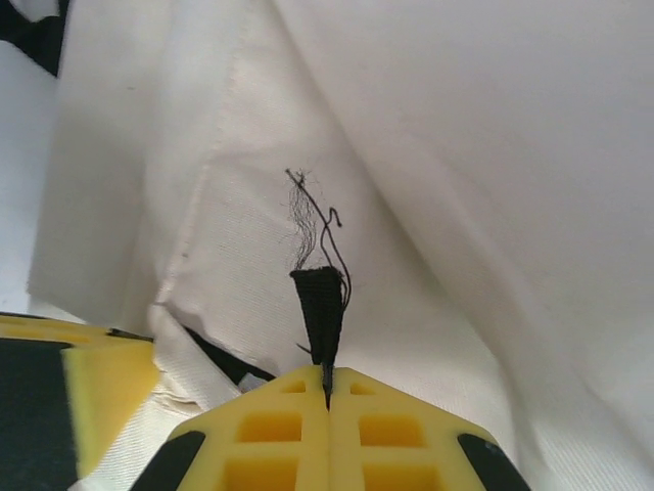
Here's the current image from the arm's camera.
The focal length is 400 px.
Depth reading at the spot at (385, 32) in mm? 133 millimeters
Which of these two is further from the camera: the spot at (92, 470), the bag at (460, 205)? the bag at (460, 205)
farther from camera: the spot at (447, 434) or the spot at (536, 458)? the spot at (536, 458)
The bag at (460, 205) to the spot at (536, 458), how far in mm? 88 millimeters
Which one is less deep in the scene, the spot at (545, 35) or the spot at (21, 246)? the spot at (545, 35)
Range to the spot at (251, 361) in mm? 145 millimeters
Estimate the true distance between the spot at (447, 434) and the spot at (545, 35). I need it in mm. 130 millimeters
